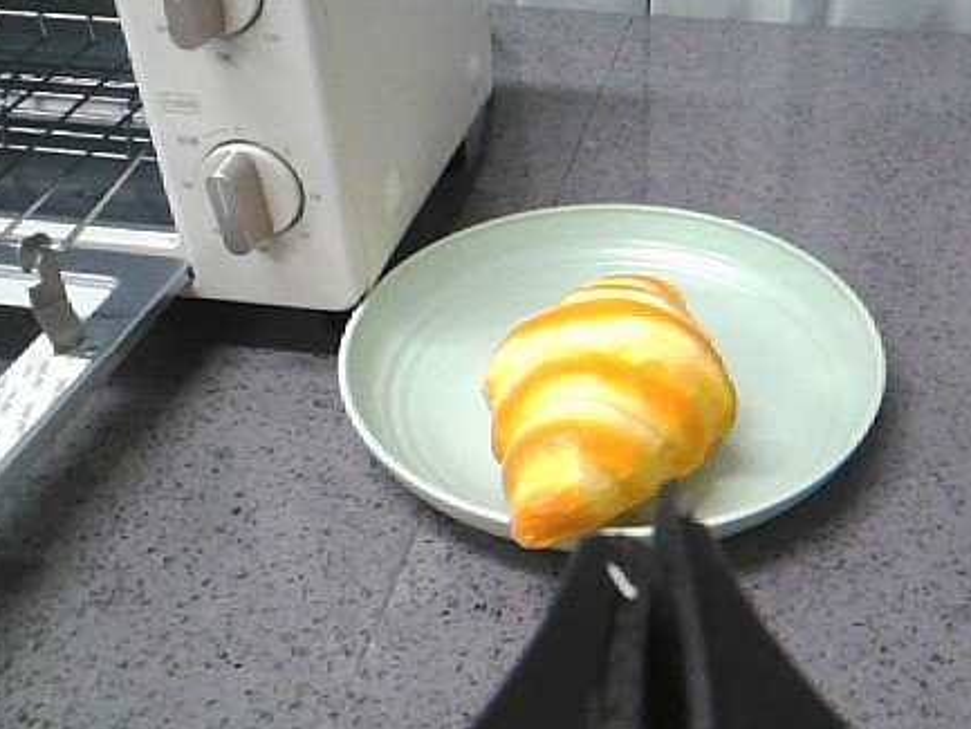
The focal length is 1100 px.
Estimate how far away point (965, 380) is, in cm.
42.9
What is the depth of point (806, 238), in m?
0.51
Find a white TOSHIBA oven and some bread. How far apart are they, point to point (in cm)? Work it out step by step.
White TOSHIBA oven: pixel (200, 14), depth ≈ 33.9 cm
Bread: pixel (611, 395), depth ≈ 32.9 cm
Offset across the image ≈ 17.0 cm
Depth offset = 33.9 − 32.9 = 1.0 cm
Straight-line distance = √(offset across the image² + depth offset²) = √(17.0² + 1.0²) = 17.0 cm
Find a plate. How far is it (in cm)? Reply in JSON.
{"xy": [799, 344], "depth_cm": 43.1}
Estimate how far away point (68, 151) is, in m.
0.52
